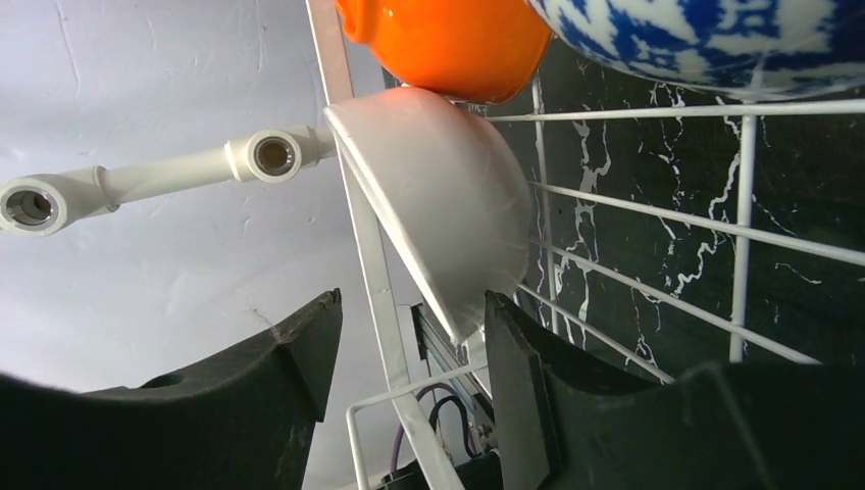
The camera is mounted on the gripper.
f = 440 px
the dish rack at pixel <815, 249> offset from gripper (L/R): 0.116 meters right.
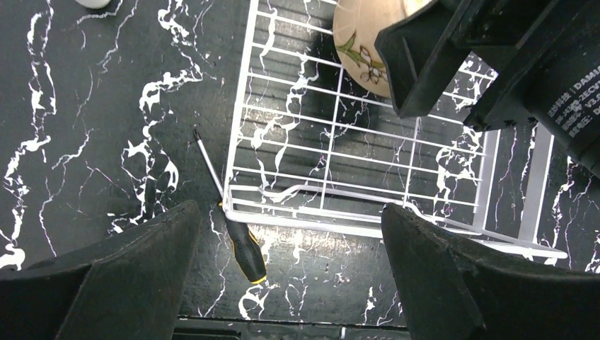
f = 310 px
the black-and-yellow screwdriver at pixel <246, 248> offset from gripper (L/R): 0.042 meters left.
